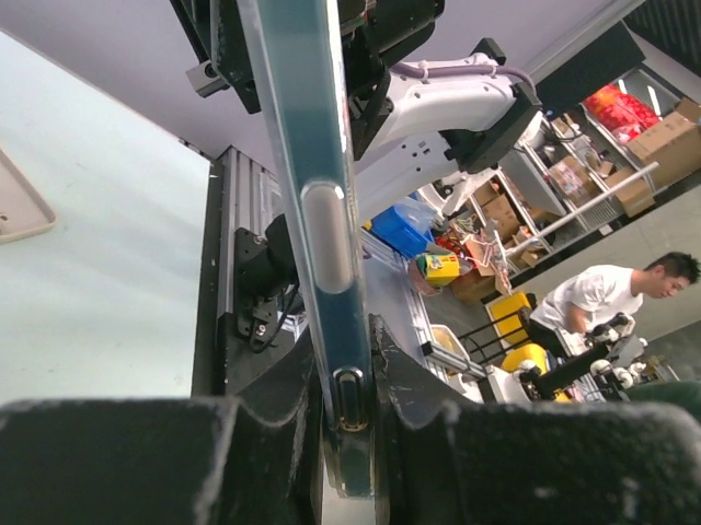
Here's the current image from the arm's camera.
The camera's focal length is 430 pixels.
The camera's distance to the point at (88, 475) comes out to 31 mm.
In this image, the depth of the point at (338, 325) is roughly 75 mm.
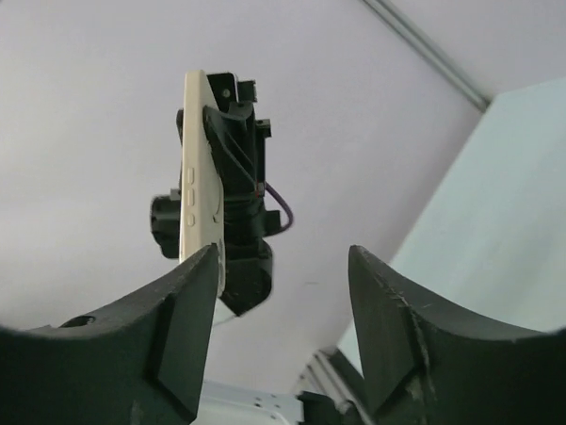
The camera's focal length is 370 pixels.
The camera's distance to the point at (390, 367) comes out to 91 mm.
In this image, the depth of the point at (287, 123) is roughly 796 mm.
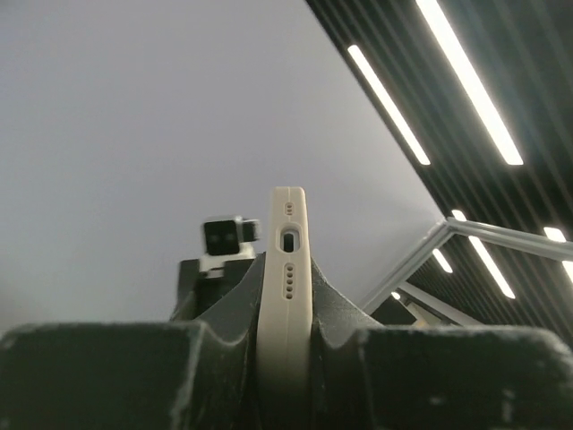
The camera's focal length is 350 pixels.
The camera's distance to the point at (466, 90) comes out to 2236 mm.
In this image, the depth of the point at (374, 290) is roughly 972 mm.
